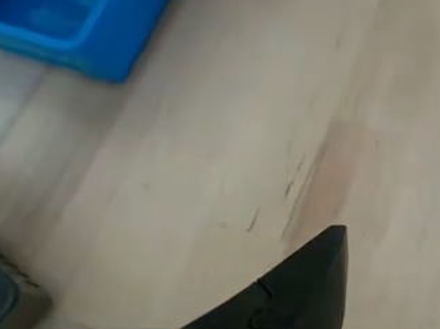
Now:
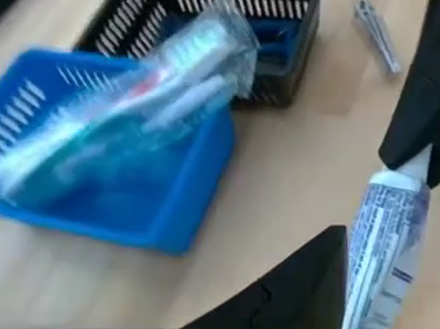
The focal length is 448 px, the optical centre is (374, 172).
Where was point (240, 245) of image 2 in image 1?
[187, 81]
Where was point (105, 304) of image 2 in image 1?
[28, 129]
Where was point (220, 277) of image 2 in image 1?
[162, 112]
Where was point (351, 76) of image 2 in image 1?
out of view
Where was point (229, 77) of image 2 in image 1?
out of view
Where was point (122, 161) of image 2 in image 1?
out of view
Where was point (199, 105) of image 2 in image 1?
out of view
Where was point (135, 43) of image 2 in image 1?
out of view
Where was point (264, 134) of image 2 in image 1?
out of view
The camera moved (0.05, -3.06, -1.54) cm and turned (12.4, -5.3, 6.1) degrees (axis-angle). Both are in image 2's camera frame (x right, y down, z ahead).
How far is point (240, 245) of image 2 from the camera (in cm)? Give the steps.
Same point in image 1: (187, 81)
Lens distortion: small
With the camera's turn undone = (187, 81) rotated by (-12.4, 5.3, -6.1) degrees = (233, 198)
Shift in y = 198 - 245 = -47 px
Pixels from centre = 198 - 172 = 26 px
Depth = (focal length * move down - pixels from centre * move ahead) / shift = (448 * (-3.06) - 26 * (-1.54)) / (-47) = (-1370.88 - (-40.04)) / (-47) = -1330.84 / (-47) = 28.3 cm
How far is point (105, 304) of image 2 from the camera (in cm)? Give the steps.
Same point in image 1: (28, 129)
Lens distortion: too large to triangulate
Depth by eye ≈ 26.1 cm
